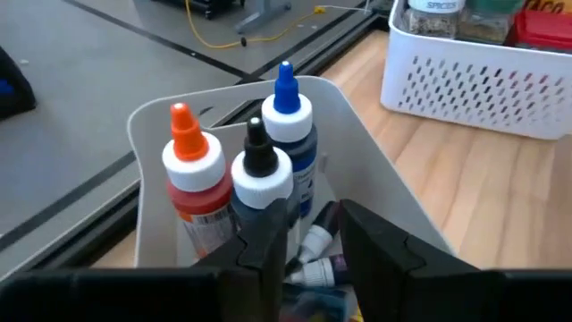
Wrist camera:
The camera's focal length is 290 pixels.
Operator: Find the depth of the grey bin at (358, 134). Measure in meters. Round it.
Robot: 0.19
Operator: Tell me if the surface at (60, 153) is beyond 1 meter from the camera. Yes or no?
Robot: yes
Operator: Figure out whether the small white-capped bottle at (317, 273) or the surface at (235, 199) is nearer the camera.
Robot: surface at (235, 199)
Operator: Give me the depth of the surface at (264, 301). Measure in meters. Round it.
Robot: 0.07
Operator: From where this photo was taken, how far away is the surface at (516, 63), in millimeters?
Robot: 231
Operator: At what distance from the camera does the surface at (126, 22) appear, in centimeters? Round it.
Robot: 251
